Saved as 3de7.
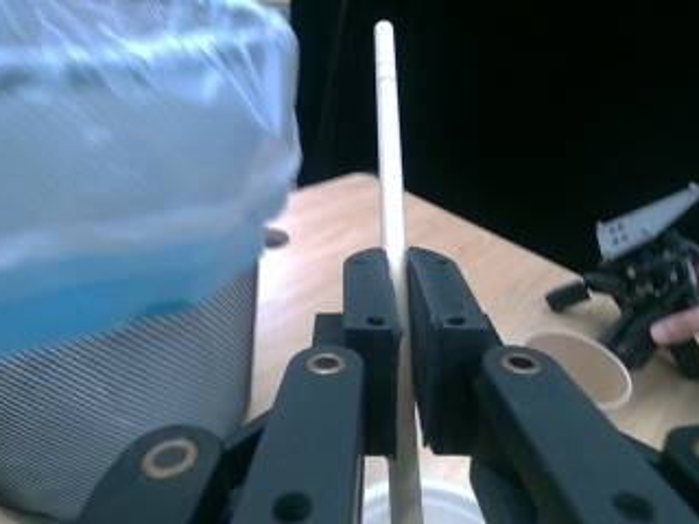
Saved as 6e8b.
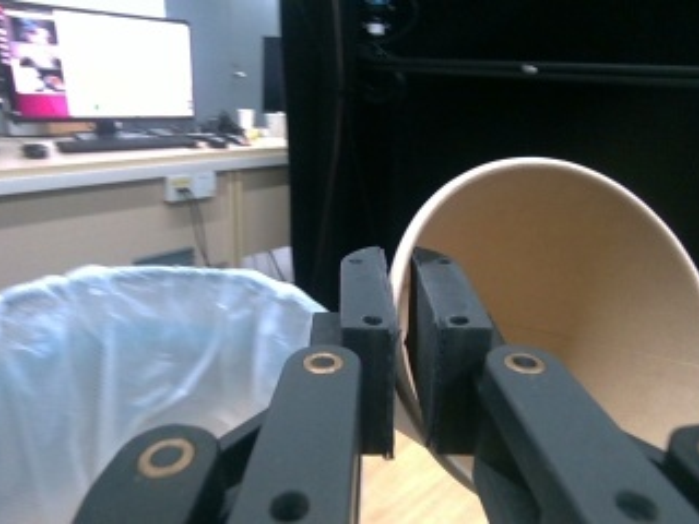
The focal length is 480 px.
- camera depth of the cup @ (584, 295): 16 centimeters
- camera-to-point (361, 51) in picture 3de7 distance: 153 centimeters
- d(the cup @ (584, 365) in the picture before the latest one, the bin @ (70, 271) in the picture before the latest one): 33 centimeters
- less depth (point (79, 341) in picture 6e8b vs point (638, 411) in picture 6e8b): point (638, 411) in picture 6e8b
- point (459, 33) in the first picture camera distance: 138 centimeters
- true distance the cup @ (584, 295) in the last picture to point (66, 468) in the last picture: 34 centimeters
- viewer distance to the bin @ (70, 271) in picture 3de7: 15 centimeters
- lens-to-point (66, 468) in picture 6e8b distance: 32 centimeters
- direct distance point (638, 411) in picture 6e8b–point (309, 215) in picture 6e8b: 153 centimeters
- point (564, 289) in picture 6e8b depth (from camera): 16 centimeters
